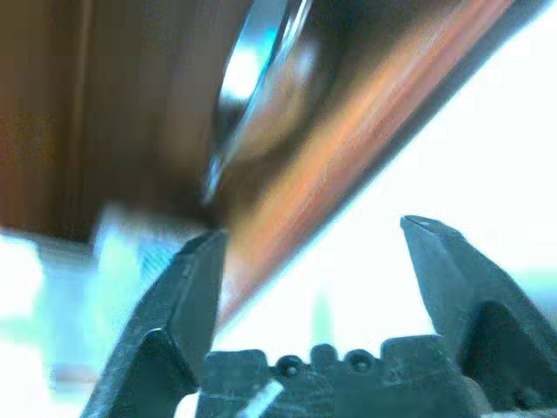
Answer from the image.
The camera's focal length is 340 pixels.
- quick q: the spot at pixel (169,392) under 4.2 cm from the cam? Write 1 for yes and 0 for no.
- 0
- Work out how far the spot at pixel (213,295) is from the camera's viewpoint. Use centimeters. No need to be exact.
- 9 cm
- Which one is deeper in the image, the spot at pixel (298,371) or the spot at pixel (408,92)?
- The spot at pixel (408,92)
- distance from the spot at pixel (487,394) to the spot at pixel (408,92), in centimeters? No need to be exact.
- 9 cm
